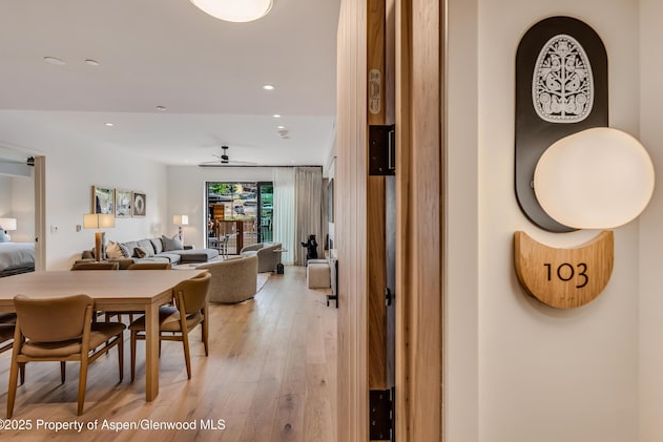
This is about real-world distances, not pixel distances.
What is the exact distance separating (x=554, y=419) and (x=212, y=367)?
8.88 ft

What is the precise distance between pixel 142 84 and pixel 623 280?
3.49 meters

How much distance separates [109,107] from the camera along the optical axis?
3.51m

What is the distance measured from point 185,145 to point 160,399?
5301 millimetres

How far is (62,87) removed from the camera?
295 centimetres

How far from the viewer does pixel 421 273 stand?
58 cm

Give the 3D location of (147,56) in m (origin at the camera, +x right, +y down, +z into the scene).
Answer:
(-1.38, -1.24, 2.39)

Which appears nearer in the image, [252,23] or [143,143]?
[252,23]

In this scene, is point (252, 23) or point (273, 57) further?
point (273, 57)

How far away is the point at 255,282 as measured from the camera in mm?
5095

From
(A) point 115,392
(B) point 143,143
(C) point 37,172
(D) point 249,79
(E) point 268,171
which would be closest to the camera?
(A) point 115,392

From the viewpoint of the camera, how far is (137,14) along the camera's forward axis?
6.24 feet

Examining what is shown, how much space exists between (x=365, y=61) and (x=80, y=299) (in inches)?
89.1

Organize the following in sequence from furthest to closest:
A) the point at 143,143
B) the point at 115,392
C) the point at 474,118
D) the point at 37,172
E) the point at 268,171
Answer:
1. the point at 268,171
2. the point at 143,143
3. the point at 37,172
4. the point at 115,392
5. the point at 474,118

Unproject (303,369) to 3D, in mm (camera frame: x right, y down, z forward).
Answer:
(-243, 1271, 2731)

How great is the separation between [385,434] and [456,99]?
0.71 metres

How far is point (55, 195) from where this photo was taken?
5.03m

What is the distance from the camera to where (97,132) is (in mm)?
5441

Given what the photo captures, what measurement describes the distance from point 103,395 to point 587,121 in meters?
3.13

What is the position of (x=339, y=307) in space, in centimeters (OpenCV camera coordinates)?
(4, 40, 146)

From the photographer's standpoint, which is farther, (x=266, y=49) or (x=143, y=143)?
(x=143, y=143)

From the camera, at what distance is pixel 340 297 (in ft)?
4.68

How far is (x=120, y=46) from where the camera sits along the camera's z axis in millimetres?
2254
